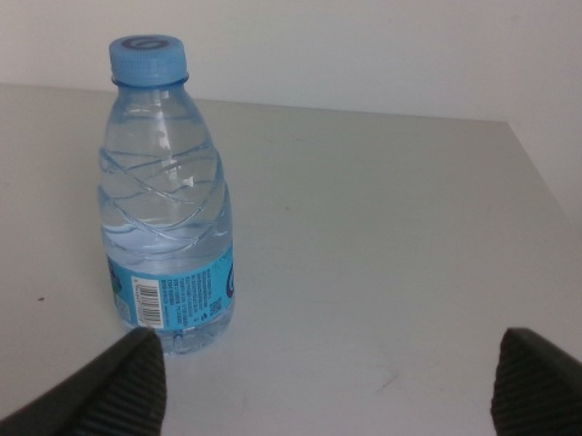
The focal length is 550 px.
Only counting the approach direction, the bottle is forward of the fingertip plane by 13.7 centimeters.
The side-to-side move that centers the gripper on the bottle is 7.0 centimeters to the left.
